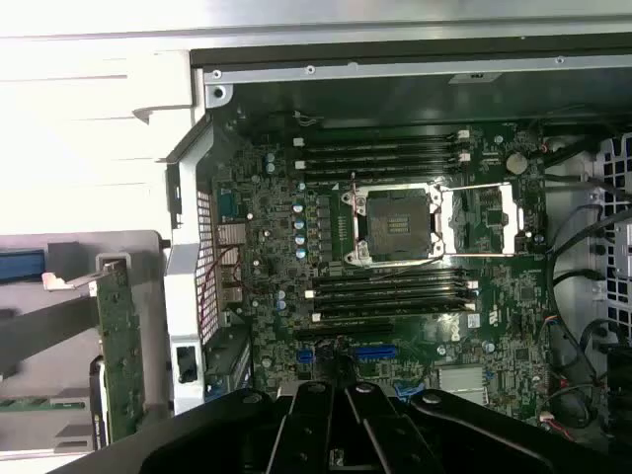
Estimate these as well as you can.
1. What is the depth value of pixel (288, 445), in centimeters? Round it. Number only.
8
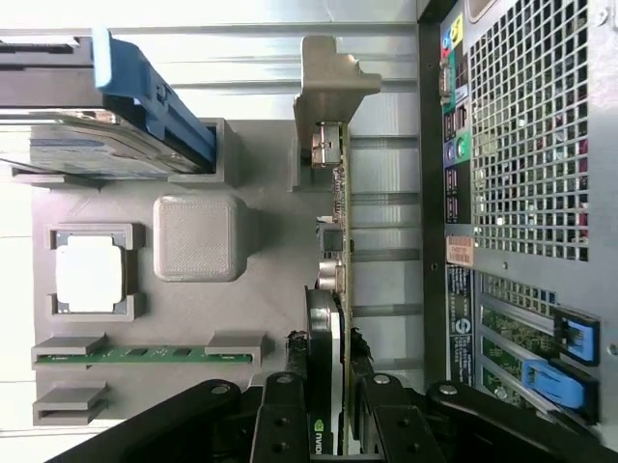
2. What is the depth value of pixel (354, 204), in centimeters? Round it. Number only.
27
